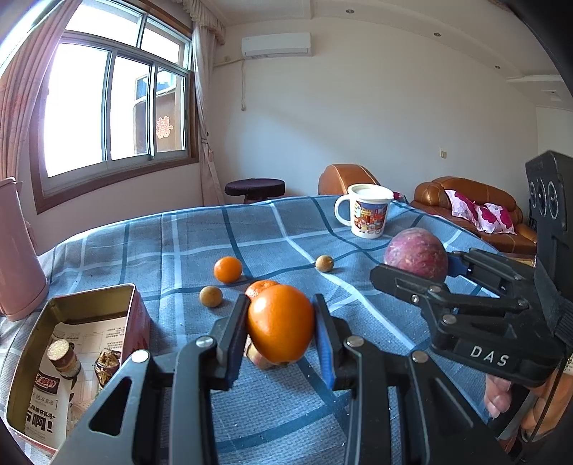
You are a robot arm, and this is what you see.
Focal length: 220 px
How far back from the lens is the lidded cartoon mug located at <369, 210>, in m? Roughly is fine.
about 0.40m
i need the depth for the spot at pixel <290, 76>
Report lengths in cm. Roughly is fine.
about 192cm
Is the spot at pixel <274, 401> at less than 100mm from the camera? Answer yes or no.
no
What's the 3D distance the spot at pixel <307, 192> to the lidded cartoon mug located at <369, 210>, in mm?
about 2163mm
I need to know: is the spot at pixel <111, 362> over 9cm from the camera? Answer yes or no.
yes
